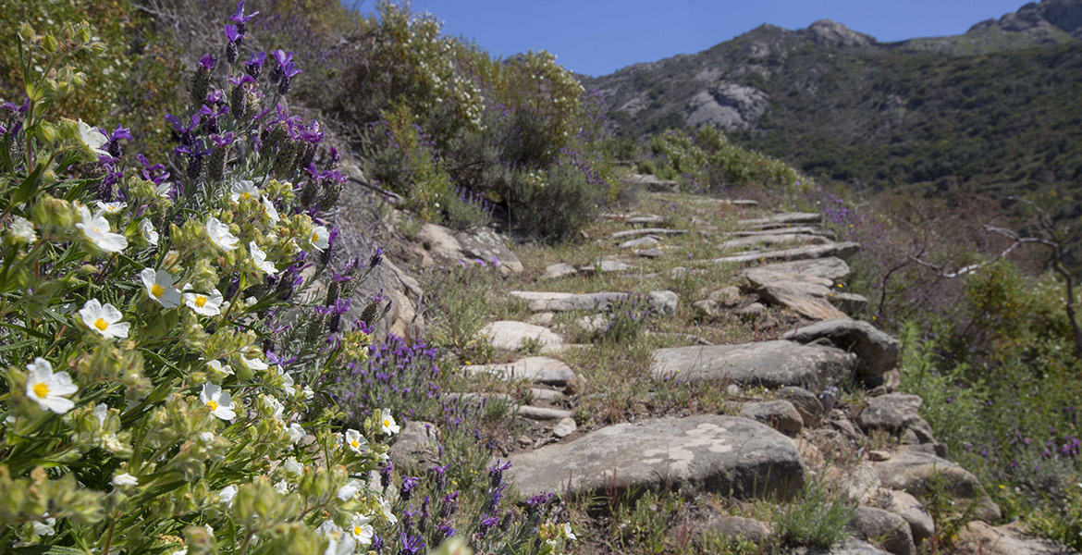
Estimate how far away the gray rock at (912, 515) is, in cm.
308.2
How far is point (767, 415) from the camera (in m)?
3.527
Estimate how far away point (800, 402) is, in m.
3.801
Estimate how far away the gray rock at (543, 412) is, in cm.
335.4
